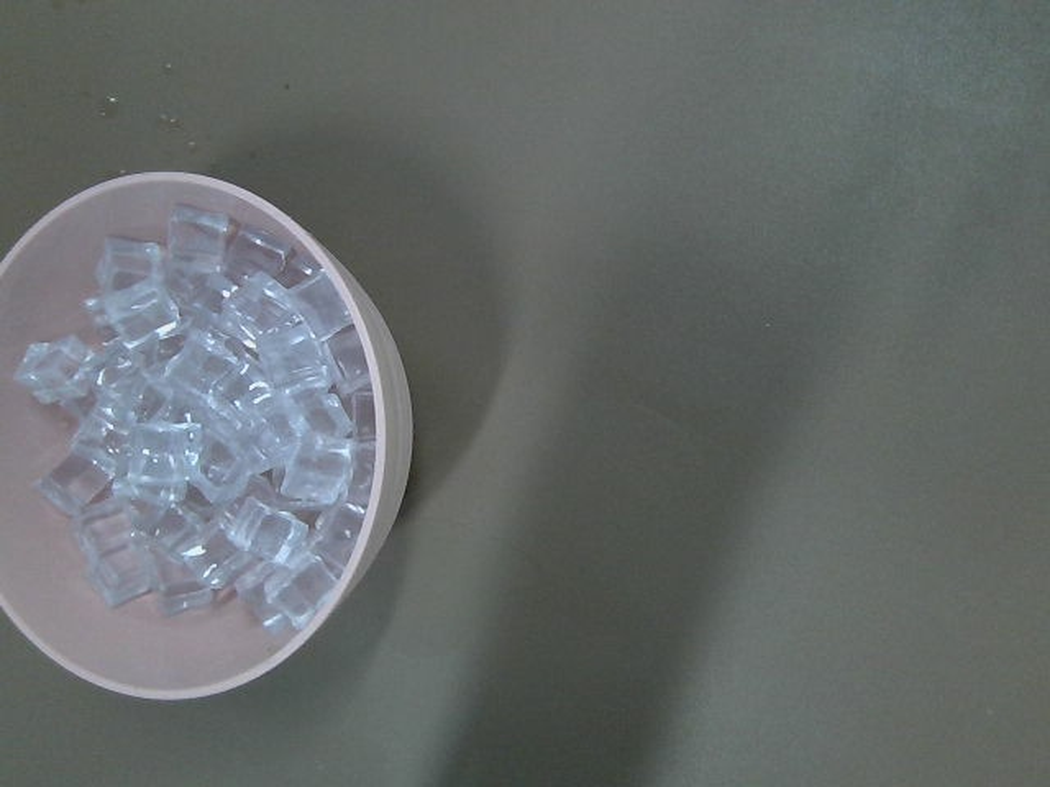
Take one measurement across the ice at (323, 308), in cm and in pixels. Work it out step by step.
True size ≈ 2.4 cm
Edges: (305, 279), (337, 330)
Apparent size = √((337 - 305)² + (330 - 279)²) = 60 px
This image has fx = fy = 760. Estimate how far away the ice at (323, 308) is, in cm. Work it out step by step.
Distance = focal length × true size / apparent size = 760 × 2.4 / 60 = 30.4 cm
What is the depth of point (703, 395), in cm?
32.3
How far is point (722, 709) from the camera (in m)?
0.319
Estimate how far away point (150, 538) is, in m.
0.333
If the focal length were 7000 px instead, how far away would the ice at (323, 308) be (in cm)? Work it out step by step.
Distance = focal length × true size / apparent size = 7000 × 2.4 / 60 = 280.0 cm
